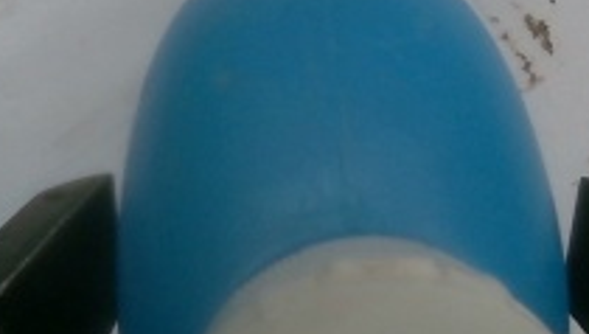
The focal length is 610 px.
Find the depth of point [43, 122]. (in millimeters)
about 223 millimeters
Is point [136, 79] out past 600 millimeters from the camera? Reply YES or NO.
NO
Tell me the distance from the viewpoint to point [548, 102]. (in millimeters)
about 228 millimeters
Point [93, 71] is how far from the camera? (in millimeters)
about 222 millimeters
